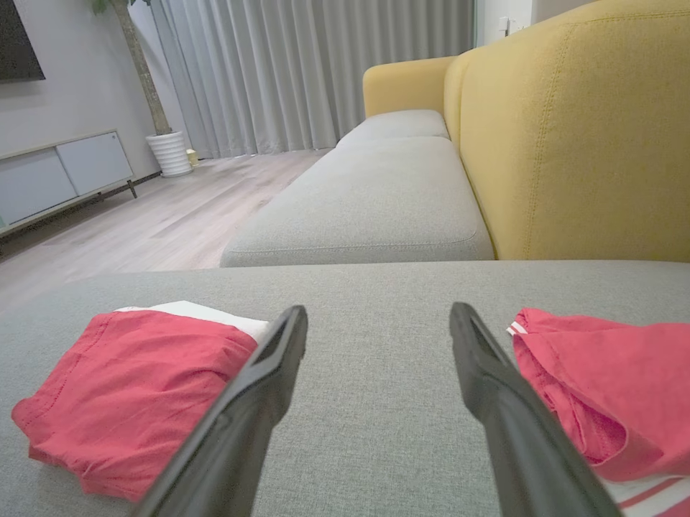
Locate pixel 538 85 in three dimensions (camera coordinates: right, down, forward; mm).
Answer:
(275, -247, 496)

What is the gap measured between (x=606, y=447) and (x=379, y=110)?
113.98 inches

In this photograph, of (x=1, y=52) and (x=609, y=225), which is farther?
(x=1, y=52)

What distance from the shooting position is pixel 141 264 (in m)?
1.64

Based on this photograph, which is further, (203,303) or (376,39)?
(376,39)

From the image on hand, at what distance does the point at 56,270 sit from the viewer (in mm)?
1733

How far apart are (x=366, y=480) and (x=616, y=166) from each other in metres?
0.52

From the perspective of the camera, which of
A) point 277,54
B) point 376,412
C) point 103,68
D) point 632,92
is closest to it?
point 376,412

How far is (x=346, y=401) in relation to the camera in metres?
0.28

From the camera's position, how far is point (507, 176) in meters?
0.60

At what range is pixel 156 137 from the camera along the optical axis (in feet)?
11.04

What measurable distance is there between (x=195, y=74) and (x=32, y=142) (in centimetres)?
184.2

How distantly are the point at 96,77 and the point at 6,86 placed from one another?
74.9 centimetres

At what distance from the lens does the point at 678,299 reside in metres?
0.34

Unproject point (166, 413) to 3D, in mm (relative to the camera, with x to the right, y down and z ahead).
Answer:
(-127, 111, 253)

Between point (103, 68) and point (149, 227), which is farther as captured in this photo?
point (103, 68)

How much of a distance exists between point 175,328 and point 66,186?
260.6cm

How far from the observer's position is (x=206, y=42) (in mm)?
3695

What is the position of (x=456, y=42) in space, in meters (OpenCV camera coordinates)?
(1.010, -1.950, 3.243)

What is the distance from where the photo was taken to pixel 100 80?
301.8cm

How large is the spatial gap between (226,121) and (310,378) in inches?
164.81

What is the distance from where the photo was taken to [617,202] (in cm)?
48.5

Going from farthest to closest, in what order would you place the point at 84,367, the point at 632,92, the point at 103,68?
the point at 103,68
the point at 632,92
the point at 84,367
